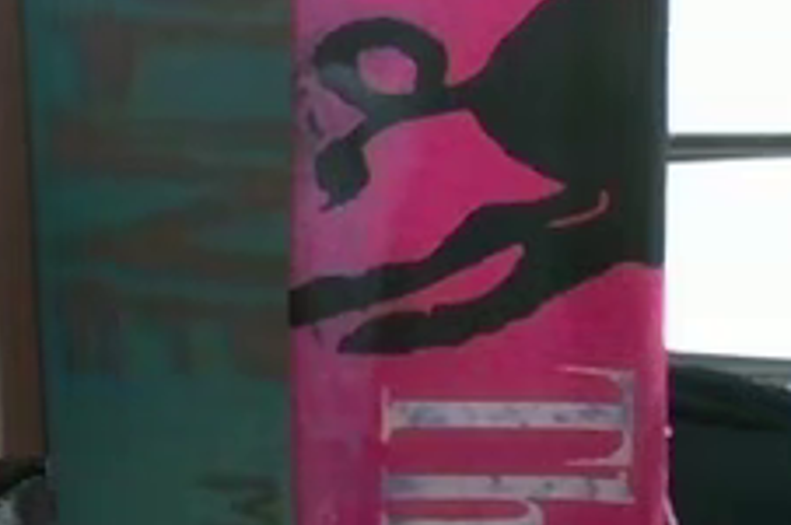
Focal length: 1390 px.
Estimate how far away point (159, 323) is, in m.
0.12
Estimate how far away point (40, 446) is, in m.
0.13
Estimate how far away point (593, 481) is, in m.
0.11
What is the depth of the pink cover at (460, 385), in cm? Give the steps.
Physical span ≈ 3.0 cm
Edges: (295, 385), (663, 385)
Span in pixels = 663 − 295 = 368 px
Distance from the camera = focal length × physical span / span in pixels = 1390 × 3.0 / 368 = 11.3 cm
